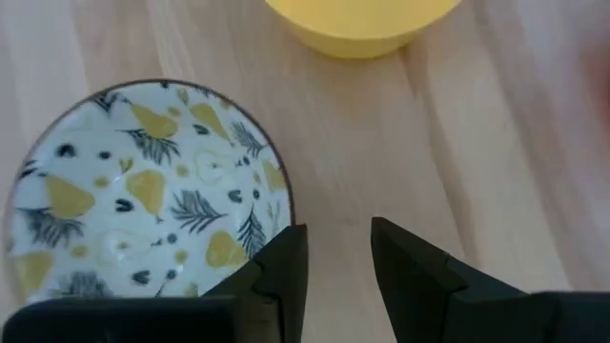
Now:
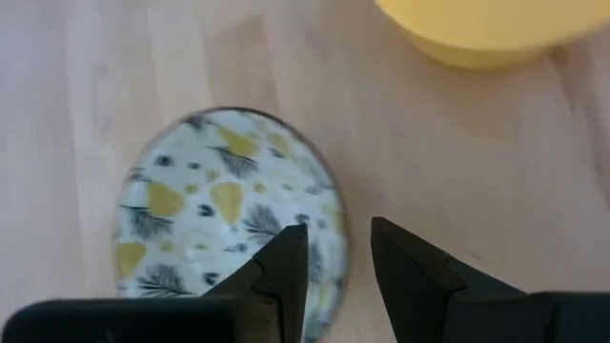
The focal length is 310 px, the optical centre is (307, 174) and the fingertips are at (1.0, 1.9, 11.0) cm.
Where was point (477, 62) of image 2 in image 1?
[346, 52]
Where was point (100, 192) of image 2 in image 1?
out of view
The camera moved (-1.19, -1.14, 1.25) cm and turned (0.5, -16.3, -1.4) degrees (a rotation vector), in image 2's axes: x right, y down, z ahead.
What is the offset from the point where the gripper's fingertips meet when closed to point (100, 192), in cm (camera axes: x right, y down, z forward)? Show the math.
Match in image 1: out of view, so can't triangulate
Depth ~ 23.9 cm
Right of the camera ~ -16.2 cm
Down from the camera ~ 1.4 cm
Offset = (right, down, depth) - fingertips = (-16.2, 1.4, 23.9) - (1.0, 1.9, 11.0) = (-17.2, -0.5, 12.9) cm
Is that point where the fingertips would close? no
